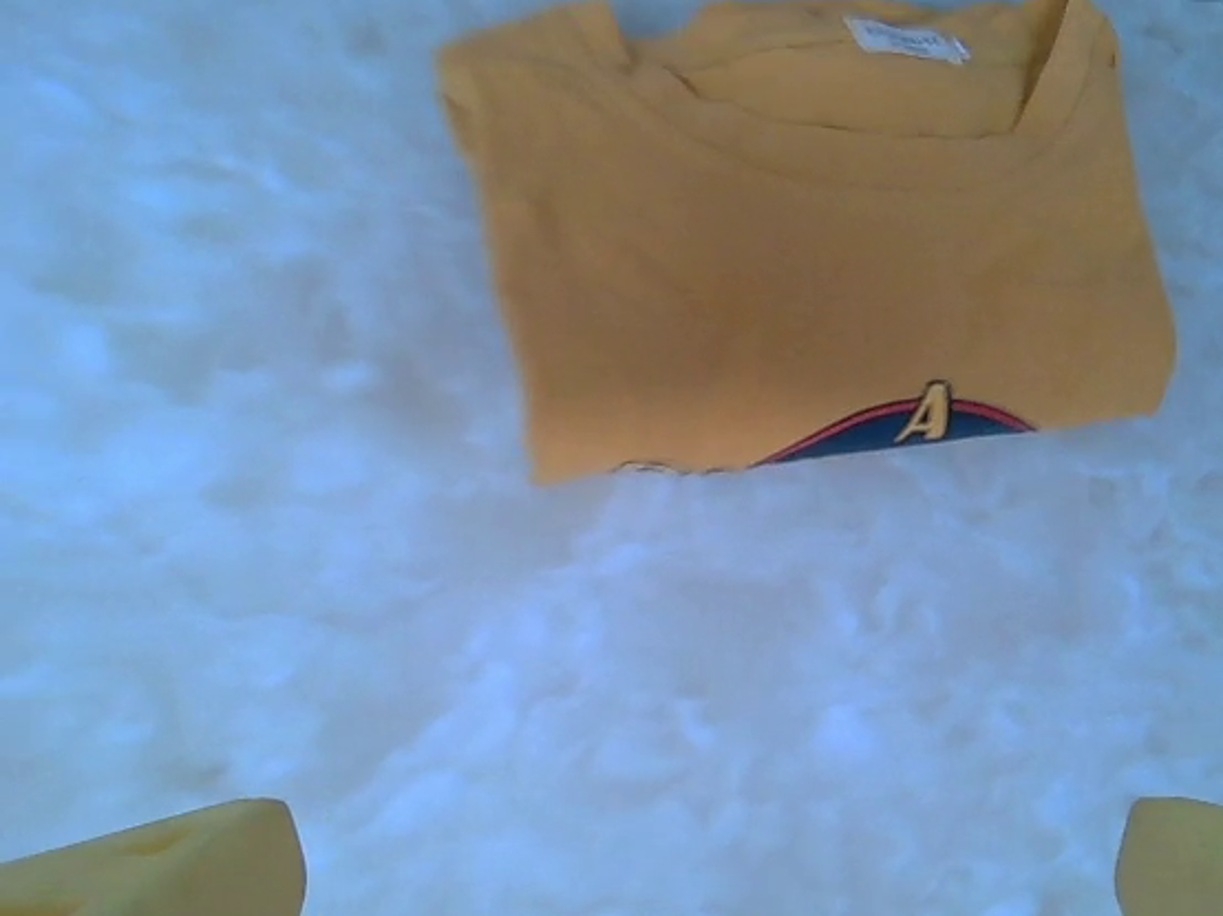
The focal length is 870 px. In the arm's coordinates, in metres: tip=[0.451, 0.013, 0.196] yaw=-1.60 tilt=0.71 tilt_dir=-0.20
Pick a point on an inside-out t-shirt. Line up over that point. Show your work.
Inside-out t-shirt: at (817, 241)
Going straight down, the gripper lands at: (619, 770)
Error right in the picture ~ 0.055 m
Error up in the picture ~ 0.160 m
Picture right, in the arm's axes = (cos(yaw), sin(yaw)) = (cos(-1.60), sin(-1.60)) = (-0.029, -1.000)
Picture up, in the arm's axes = (-sin(yaw), cos(yaw)) = (1.000, -0.029)
Move = error right * picture right + error up * picture up = 0.055 * (-0.029, -1.000) + 0.160 * (1.000, -0.029) = (0.158, -0.060) m
New position = tip + move = (0.451, 0.013) + (0.158, -0.060) = (0.609, -0.047) m
Distance to move = sqrt(0.158**2 + (-0.060)**2) = 0.169 m
Lined up to begin with (within 0.02 m)? 0.169 >= 0.02, so no
